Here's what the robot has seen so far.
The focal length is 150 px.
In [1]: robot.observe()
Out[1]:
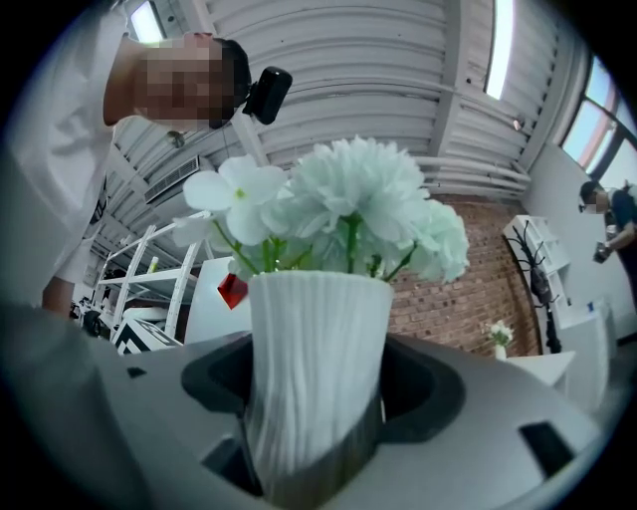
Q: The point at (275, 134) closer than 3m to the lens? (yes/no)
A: Yes
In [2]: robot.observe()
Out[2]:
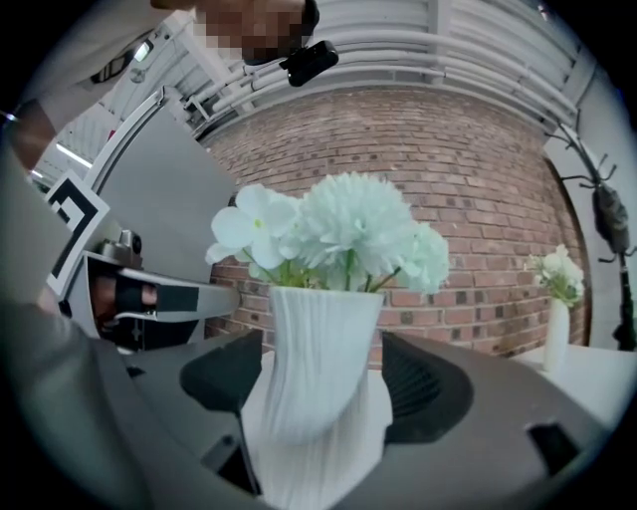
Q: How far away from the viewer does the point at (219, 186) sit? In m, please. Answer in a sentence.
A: It's 0.57m away.
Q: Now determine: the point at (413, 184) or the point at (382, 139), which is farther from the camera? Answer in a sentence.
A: It would be the point at (382, 139).
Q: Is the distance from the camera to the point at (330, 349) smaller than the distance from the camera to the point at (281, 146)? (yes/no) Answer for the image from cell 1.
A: Yes
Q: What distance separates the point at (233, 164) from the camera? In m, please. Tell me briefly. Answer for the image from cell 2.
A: 0.84m.
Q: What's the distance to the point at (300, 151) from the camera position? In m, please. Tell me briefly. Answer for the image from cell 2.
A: Roughly 0.70m from the viewpoint.
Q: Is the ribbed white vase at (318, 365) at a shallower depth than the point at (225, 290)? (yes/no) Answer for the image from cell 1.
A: Yes
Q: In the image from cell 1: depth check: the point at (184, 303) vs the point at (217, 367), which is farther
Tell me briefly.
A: The point at (184, 303), I'd say.
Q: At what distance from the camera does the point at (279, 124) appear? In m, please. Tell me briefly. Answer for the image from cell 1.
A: About 1.14m.
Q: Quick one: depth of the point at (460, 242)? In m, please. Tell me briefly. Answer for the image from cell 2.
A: Somewhere near 0.41m.
